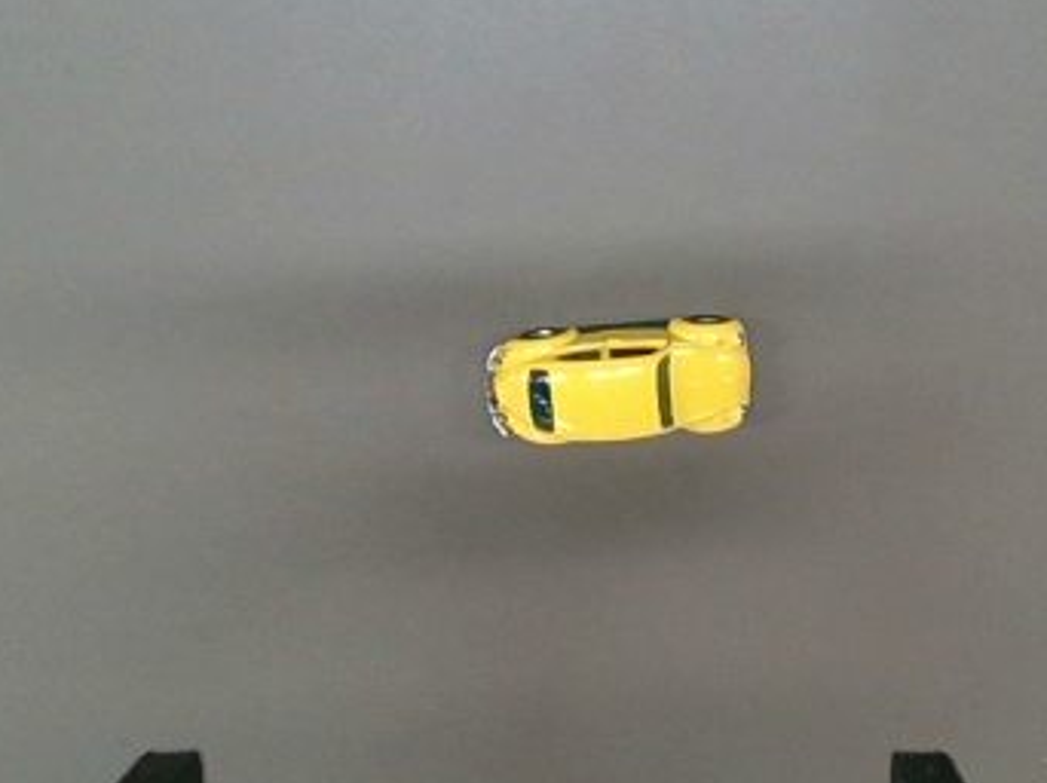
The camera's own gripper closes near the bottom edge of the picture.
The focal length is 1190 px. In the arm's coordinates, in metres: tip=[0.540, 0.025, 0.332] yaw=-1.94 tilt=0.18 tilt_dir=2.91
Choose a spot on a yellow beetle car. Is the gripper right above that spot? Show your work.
Yellow beetle car: pixel (598, 380)
Where the gripper would land: (577, 262)
Error right in the image ≈ 0.008 m
Error up in the image ≈ -0.040 m
Image right, in the arm's axes = (cos(yaw), sin(yaw)) = (cos(-1.94), sin(-1.94)) = (-0.361, -0.933)
Image up, in the arm's axes = (-sin(yaw), cos(yaw)) = (0.933, -0.361)
Move = error right * image right + error up * image up = 0.008 * (-0.361, -0.933) + (-0.040) * (0.933, -0.361) = (-0.040, 0.007) m
Target = tip + move = (0.540, 0.025) + (-0.040, 0.007) = (0.500, 0.032) m
Length of the move = sqrt((-0.040)^2 + 0.007^2) = 0.041 m
Lined up (within 0.02 m)? 0.041 >= 0.02, so no
